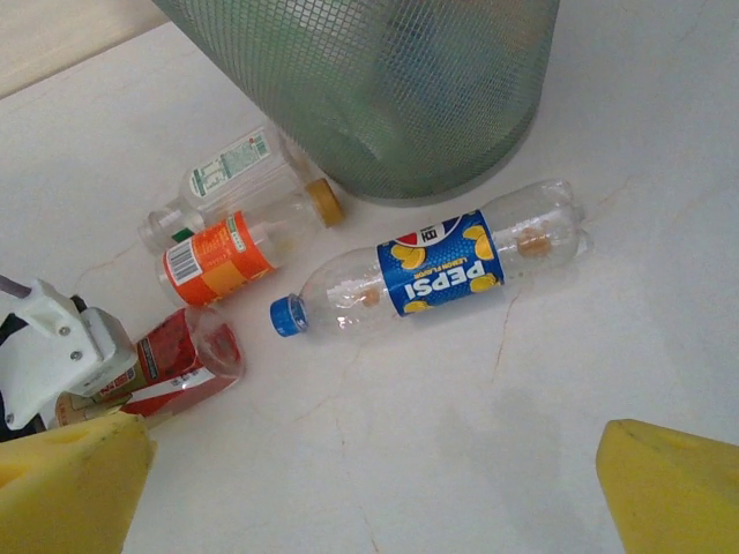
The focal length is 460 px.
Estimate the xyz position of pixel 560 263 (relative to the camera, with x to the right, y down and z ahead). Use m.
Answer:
(0.134, -0.009, 0.314)

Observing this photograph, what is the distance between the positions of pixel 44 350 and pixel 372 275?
8.29 inches

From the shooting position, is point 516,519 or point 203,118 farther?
point 203,118

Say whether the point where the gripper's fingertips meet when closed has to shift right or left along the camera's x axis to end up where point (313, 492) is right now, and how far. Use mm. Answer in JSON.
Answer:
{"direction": "left", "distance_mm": 42}

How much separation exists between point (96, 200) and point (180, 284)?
8.73 inches

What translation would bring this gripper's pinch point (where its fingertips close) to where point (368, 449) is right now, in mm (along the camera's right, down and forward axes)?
(0, 96, 247)

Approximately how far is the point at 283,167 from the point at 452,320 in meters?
0.19

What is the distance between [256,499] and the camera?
35.6 centimetres

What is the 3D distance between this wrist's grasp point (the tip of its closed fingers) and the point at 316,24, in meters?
0.17

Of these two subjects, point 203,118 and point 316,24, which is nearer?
point 316,24

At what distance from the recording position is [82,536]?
0.07 meters

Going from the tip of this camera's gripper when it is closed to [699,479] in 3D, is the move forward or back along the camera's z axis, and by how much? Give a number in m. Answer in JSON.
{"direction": "back", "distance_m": 0.027}

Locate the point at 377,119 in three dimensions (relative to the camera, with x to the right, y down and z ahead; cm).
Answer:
(0.6, -9.0, 25.8)

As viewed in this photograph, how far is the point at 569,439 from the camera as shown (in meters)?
0.30

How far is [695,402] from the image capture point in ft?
0.95

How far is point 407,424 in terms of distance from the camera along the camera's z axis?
1.109ft

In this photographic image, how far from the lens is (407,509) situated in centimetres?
32.2

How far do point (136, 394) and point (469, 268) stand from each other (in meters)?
0.26

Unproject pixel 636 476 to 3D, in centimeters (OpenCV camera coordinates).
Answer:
(4.9, 3.6, 8.2)

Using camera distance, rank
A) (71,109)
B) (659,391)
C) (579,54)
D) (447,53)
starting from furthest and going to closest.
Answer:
(71,109), (579,54), (659,391), (447,53)

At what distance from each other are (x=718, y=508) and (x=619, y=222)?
0.31 m

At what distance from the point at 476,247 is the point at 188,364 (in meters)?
0.22

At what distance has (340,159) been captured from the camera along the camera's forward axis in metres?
0.32

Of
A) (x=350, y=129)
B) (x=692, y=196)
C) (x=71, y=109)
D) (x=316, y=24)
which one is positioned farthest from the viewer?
(x=71, y=109)

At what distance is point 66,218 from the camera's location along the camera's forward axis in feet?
1.65

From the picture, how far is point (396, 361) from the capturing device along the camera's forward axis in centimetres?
35.3

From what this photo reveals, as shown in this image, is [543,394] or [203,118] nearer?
[543,394]
